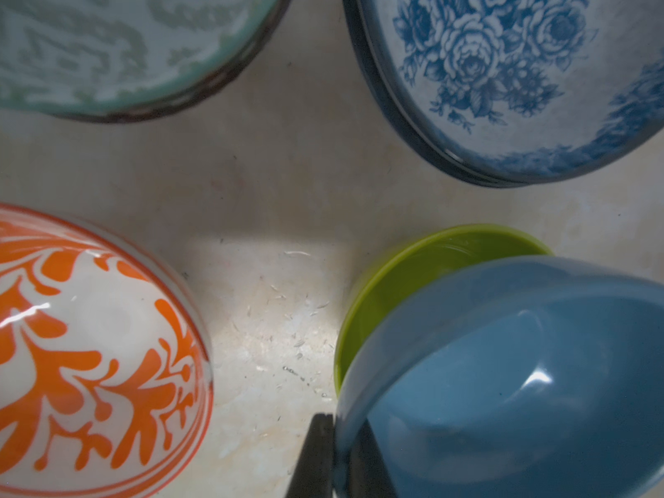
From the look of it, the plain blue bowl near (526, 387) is 11.1 cm from the camera.
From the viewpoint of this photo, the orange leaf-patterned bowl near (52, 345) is 12.4 cm away.
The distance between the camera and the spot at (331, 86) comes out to 12.9 cm.
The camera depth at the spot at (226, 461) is 17.4 cm.
